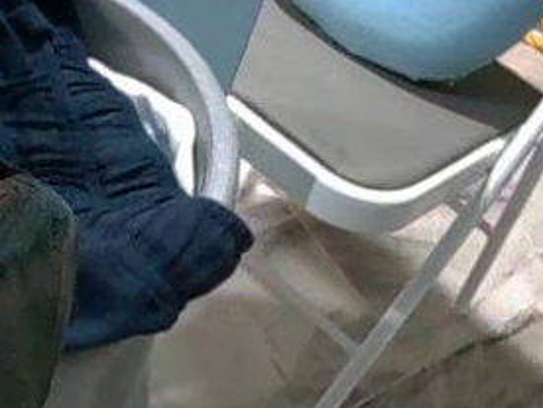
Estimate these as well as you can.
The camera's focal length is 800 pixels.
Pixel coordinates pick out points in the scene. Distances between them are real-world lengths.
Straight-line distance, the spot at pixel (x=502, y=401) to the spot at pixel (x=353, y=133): 53 cm.
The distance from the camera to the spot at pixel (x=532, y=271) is 127 cm.
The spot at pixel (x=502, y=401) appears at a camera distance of 107 cm.
